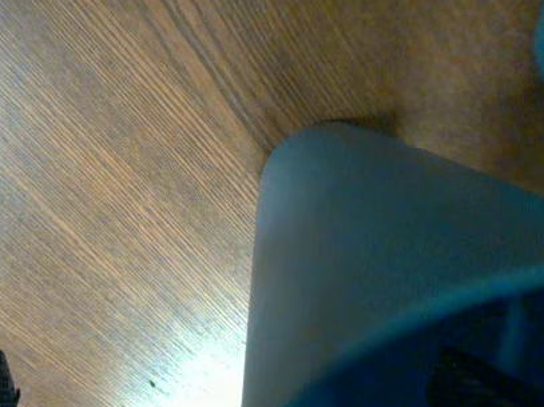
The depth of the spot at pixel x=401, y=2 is 7.8 inches.
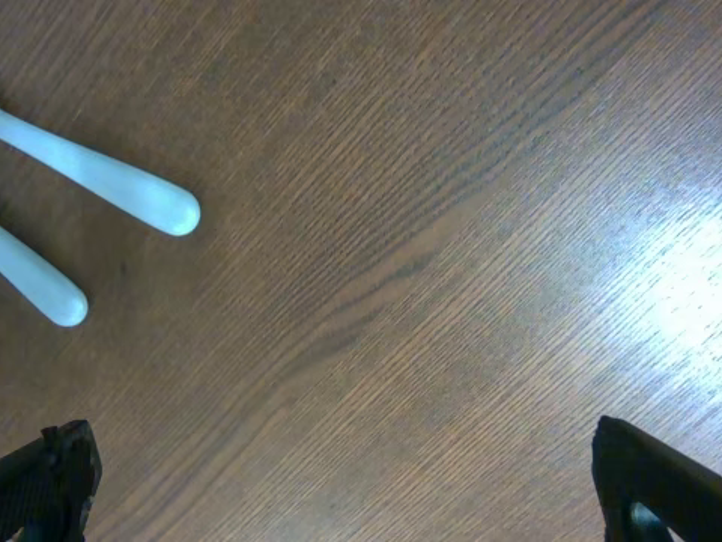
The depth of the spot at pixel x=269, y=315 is 9.3 inches.
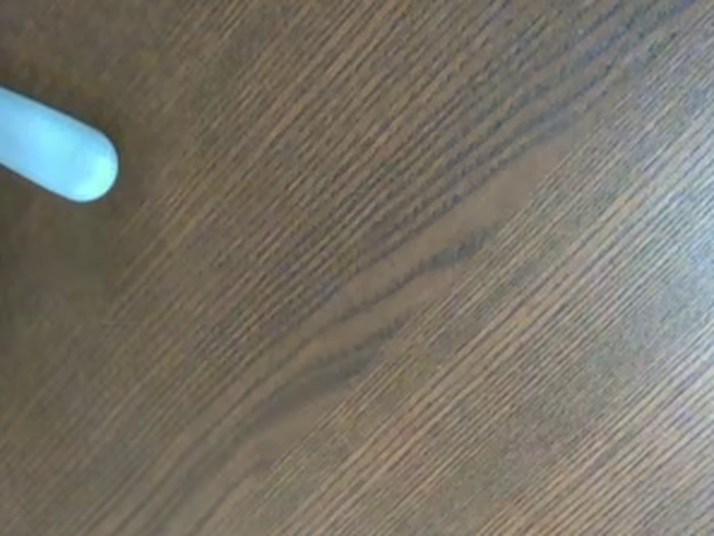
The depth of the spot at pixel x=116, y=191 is 9.1 inches.
